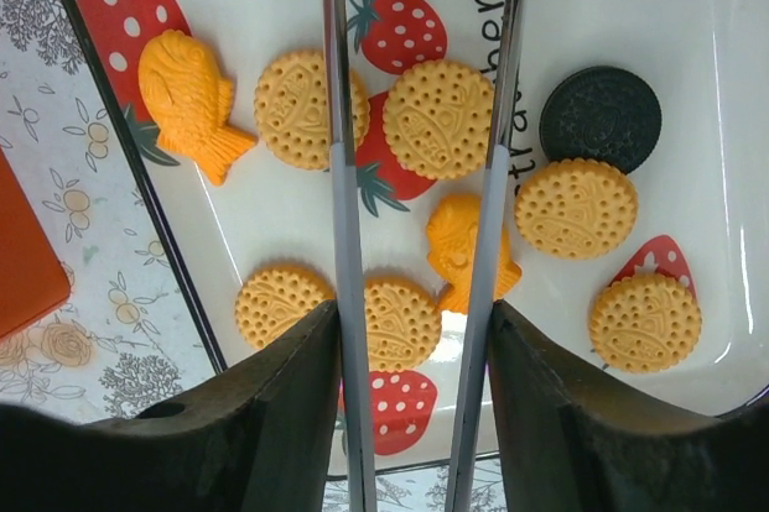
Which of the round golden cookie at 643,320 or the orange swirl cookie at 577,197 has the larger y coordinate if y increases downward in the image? the round golden cookie
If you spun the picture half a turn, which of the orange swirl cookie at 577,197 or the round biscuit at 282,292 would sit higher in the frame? the round biscuit
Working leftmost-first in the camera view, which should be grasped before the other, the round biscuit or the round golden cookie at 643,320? the round biscuit
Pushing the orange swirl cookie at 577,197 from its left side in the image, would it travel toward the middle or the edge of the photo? the edge
